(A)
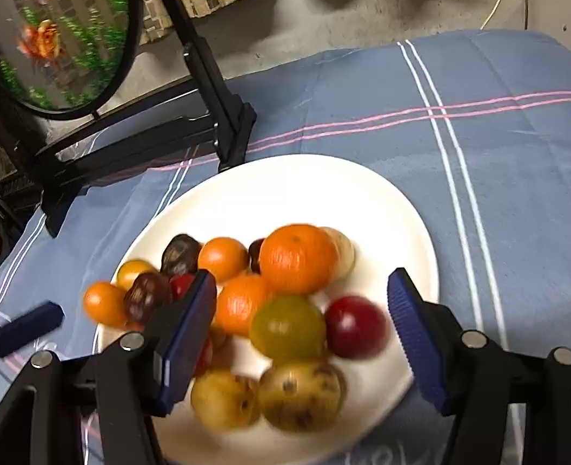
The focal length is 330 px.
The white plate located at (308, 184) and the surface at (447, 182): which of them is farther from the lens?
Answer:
the white plate located at (308, 184)
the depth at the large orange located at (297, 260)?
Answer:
about 17.5 centimetres
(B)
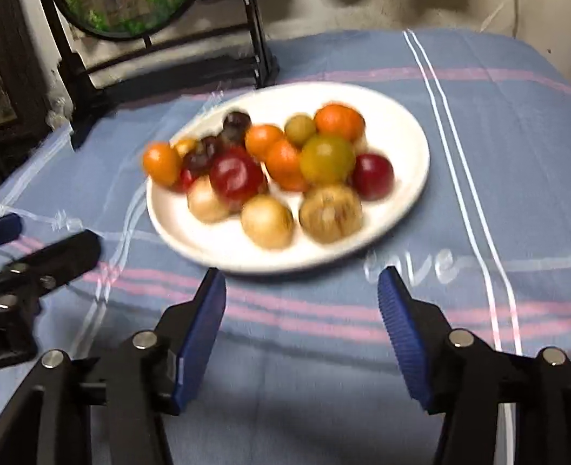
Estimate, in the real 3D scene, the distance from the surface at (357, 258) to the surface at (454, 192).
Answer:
about 10.1 centimetres
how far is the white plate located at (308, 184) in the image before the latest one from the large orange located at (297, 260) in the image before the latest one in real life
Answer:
about 11.4 centimetres
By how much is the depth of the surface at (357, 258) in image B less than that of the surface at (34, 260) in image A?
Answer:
17.4 centimetres
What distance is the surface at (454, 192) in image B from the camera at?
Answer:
about 24.6 centimetres
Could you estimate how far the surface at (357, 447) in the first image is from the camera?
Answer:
about 15.5 centimetres
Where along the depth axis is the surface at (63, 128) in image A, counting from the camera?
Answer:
about 123.0 centimetres
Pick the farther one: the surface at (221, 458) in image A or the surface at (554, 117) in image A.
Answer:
the surface at (554, 117) in image A
